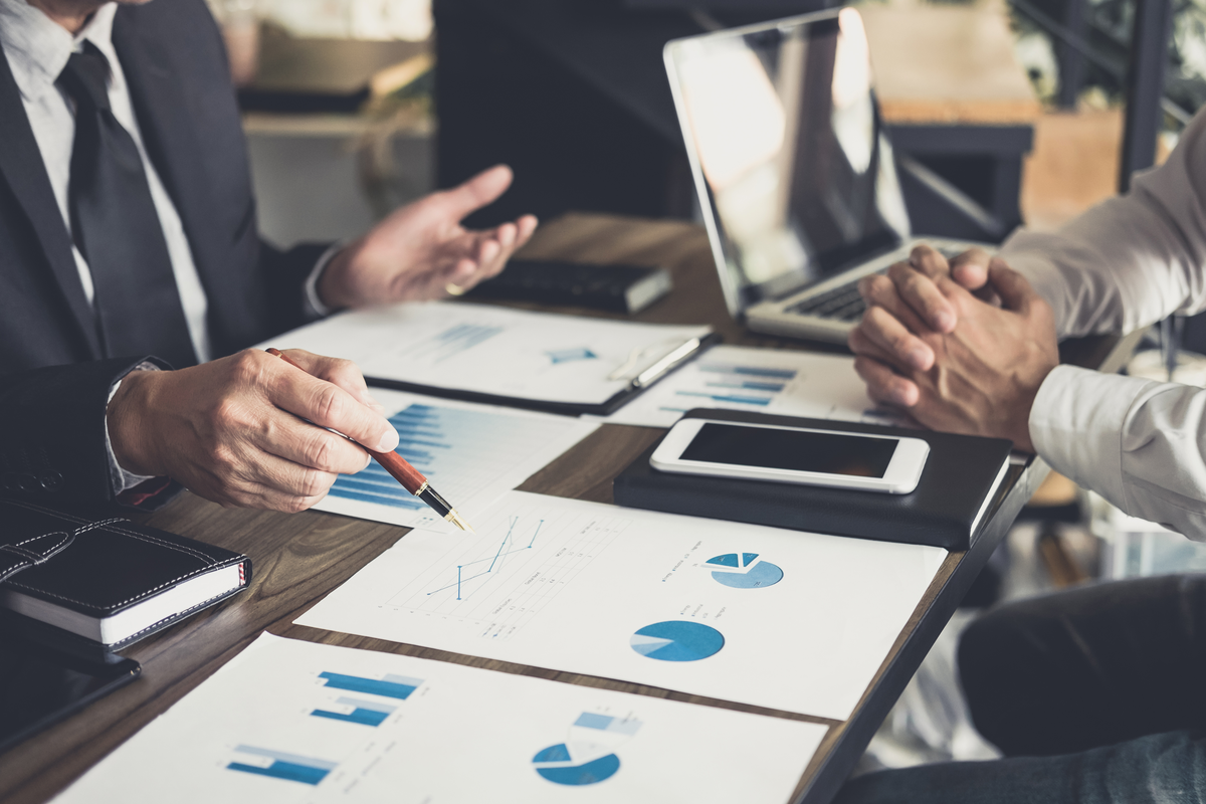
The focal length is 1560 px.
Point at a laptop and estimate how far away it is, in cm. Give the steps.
Position in the image: (792, 170)
Edge pixels: (759, 23), (833, 342)
Apparent size = √((833 - 759)² + (342 - 23)²) = 327 px
Actual size ≈ 24.3 cm
Distance from the camera = focal length × actual size / apparent size = 1560 × 24.3 / 327 = 115.9 cm
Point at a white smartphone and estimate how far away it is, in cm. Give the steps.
Position in the image: (794, 454)
Edge pixels: (658, 447), (924, 464)
Apparent size = √((924 - 658)² + (464 - 447)²) = 267 px
Actual size ≈ 13.7 cm
Distance from the camera = focal length × actual size / apparent size = 1560 × 13.7 / 267 = 80.0 cm
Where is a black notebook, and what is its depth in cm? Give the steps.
Position in the image: (838, 508)
Edge pixels: (614, 485), (997, 489)
Apparent size = √((997 - 614)² + (489 - 485)²) = 383 px
Actual size ≈ 19.1 cm
Distance from the camera = focal length × actual size / apparent size = 1560 × 19.1 / 383 = 77.8 cm
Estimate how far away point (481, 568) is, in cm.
75.2
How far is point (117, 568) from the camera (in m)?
0.71
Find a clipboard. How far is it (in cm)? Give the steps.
Position in the image: (567, 409)
Edge pixels: (369, 385), (722, 339)
Apparent size = √((722 - 369)² + (385 - 339)²) = 356 px
Actual size ≈ 22.1 cm
Distance from the camera = focal length × actual size / apparent size = 1560 × 22.1 / 356 = 96.8 cm
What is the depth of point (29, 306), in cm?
95.2
